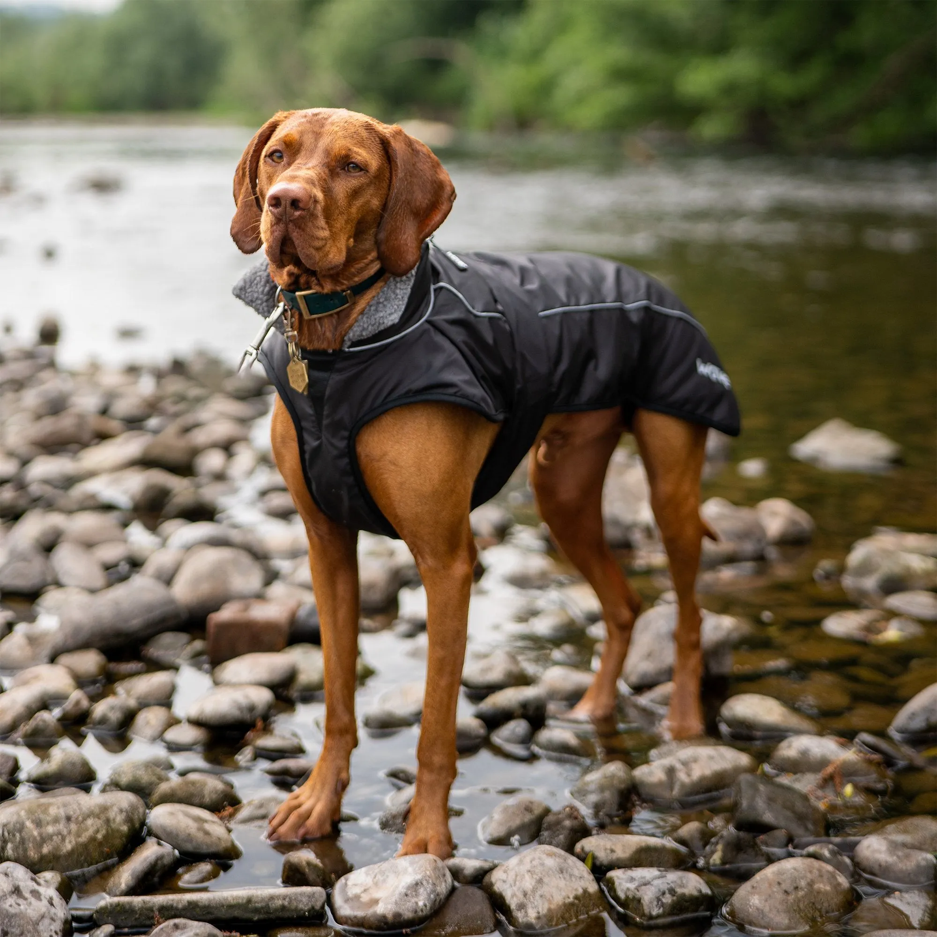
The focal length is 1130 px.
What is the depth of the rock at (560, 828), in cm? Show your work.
Edges: (539, 831), (590, 831)
True span ≈ 14.2 cm
Span in pixels = 590 - 539 = 51 px
Distance from the camera = focal length * true span / span in pixels = 1130 * 14.2 / 51 = 314.6 cm
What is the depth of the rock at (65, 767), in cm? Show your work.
Edges: (26, 778), (95, 770)
True span ≈ 20.0 cm
Span in pixels = sqrt((95 - 26)^2 + (778 - 770)^2) = 69 px
Distance from the camera = focal length * true span / span in pixels = 1130 * 20.0 / 69 = 327.5 cm
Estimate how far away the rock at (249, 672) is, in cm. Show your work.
Edges: (213, 670), (295, 670)
True span ≈ 28.7 cm
Span in pixels = 295 - 213 = 82 px
Distance from the camera = focal length * true span / span in pixels = 1130 * 28.7 / 82 = 395.5 cm
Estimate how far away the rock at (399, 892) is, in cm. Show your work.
Edges: (330, 907), (453, 882)
True span ≈ 30.4 cm
Span in pixels = sqrt((453 - 330)^2 + (907 - 882)^2) = 126 px
Distance from the camera = focal length * true span / span in pixels = 1130 * 30.4 / 126 = 272.6 cm
